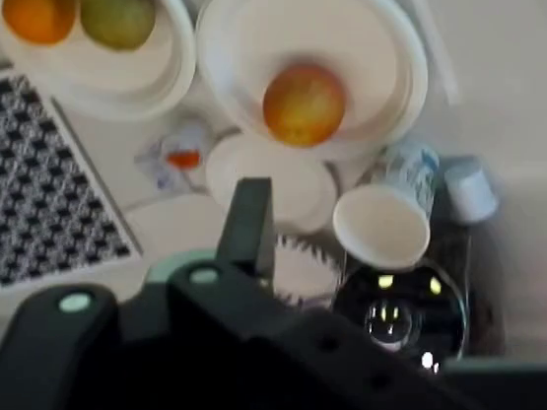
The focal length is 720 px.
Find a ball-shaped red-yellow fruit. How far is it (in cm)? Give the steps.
Pixel: (305, 104)
Opposite edges: (294, 147), (316, 60)
Size in the image = sqrt((316 - 294)^2 + (147 - 60)^2) = 90 px
Physical size: about 8.5 cm
Distance = focal length * physical size / size in the image = 720 * 8.5 / 90 = 68.0 cm
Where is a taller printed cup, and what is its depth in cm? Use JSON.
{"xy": [408, 176], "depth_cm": 65.0}
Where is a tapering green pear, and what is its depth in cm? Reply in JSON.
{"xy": [116, 4], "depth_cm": 67.8}
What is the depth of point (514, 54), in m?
0.65
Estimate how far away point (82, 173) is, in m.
0.91
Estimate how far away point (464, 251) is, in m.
0.68
